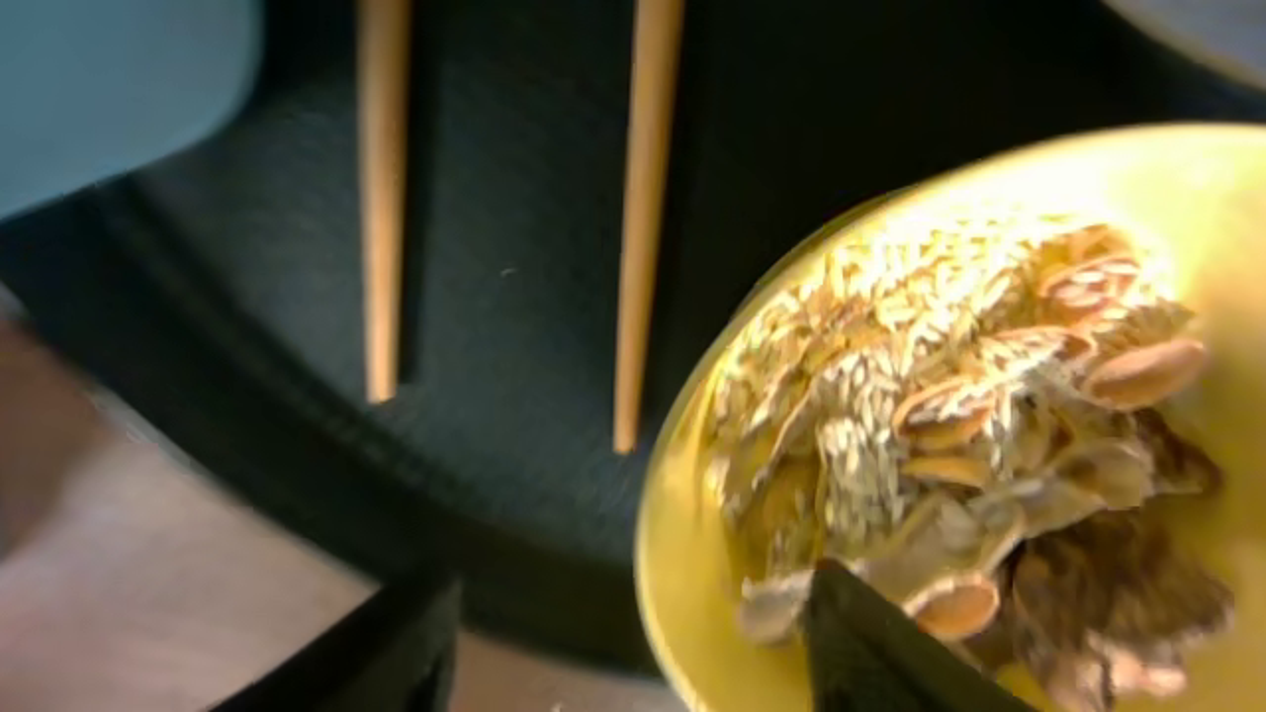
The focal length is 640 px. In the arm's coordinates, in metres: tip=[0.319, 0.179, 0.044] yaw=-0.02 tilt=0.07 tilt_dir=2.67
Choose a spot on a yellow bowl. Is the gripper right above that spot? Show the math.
Yellow bowl: at (691, 534)
Going straight down, the gripper lands at: (643, 426)
Offset right in the picture ≈ 0.010 m
Offset up in the picture ≈ -0.005 m
Picture right, in the arm's axes = (cos(yaw), sin(yaw)) = (cos(-0.02), sin(-0.02)) = (1.000, -0.020)
Picture up, in the arm's axes = (-sin(yaw), cos(yaw)) = (0.020, 1.000)
Move = offset right × picture right + offset up × picture up = 0.010 × (1.000, -0.020) + (-0.005) × (0.020, 1.000) = (0.010, -0.005) m
Goal = tip + move = (0.319, 0.179) + (0.010, -0.005) = (0.329, 0.174) m
Distance to move = √(0.010² + (-0.005)²) = 0.011 m
Lined up (within 0.02 m)? 0.011 < 0.02, so yes
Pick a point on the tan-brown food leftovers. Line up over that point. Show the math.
Tan-brown food leftovers: at (972, 396)
Going straight down, the gripper lands at: (643, 426)
Offset right in the picture ≈ 0.058 m
Offset up in the picture ≈ 0.019 m
Picture right, in the arm's axes = (cos(yaw), sin(yaw)) = (cos(-0.02), sin(-0.02)) = (1.000, -0.020)
Picture up, in the arm's axes = (-sin(yaw), cos(yaw)) = (0.020, 1.000)
Move = offset right × picture right + offset up × picture up = 0.058 × (1.000, -0.020) + 0.019 × (0.020, 1.000) = (0.058, 0.018) m
Goal = tip + move = (0.319, 0.179) + (0.058, 0.018) = (0.377, 0.197) m
Distance to move = √(0.058² + 0.018²) = 0.061 m
Lined up before the move (within 0.02 m)? 0.061 ≥ 0.02, so no
